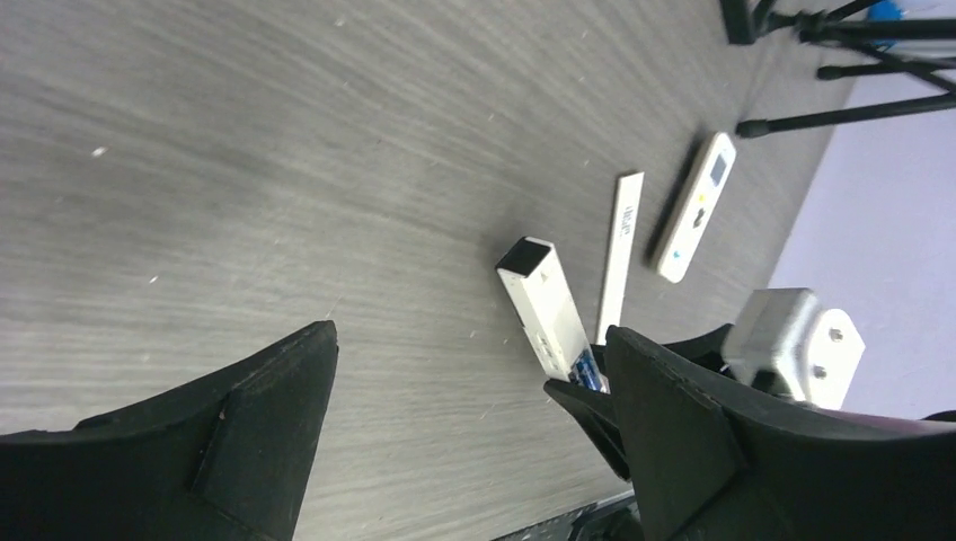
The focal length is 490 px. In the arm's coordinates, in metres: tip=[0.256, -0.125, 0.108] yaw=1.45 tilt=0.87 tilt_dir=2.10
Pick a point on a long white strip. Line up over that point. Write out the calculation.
Long white strip: pixel (628, 183)
Where the gripper would land: (320, 253)
Error right in the image ~ 0.244 m
Error up in the image ~ -0.003 m
Image right, in the arm's axes = (cos(yaw), sin(yaw)) = (cos(1.45), sin(1.45)) = (0.121, 0.993)
Image up, in the arm's axes = (-sin(yaw), cos(yaw)) = (-0.993, 0.121)
Move = error right * image right + error up * image up = 0.244 * (0.121, 0.993) + (-0.003) * (-0.993, 0.121) = (0.033, 0.242) m
Target = tip + move = (0.256, -0.125) + (0.033, 0.242) = (0.289, 0.117) m
Distance to move = sqrt(0.033**2 + 0.242**2) = 0.244 m
Lined up already (within 0.02 m)? 0.244 >= 0.02, so no
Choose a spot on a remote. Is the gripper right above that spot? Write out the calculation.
Remote: pixel (705, 183)
Where the gripper would land: (320, 253)
Error right in the image ~ 0.337 m
Error up in the image ~ -0.013 m (as if seen from straight overhead; perspective puts the point's pixel above the landing spot)
Image right, in the arm's axes = (cos(yaw), sin(yaw)) = (cos(1.45), sin(1.45)) = (0.121, 0.993)
Image up, in the arm's axes = (-sin(yaw), cos(yaw)) = (-0.993, 0.121)
Move = error right * image right + error up * image up = 0.337 * (0.121, 0.993) + (-0.013) * (-0.993, 0.121) = (0.054, 0.333) m
Target = tip + move = (0.256, -0.125) + (0.054, 0.333) = (0.310, 0.208) m
Distance to move = sqrt(0.054**2 + 0.333**2) = 0.337 m
Lined up (within 0.02 m)? 0.337 >= 0.02, so no
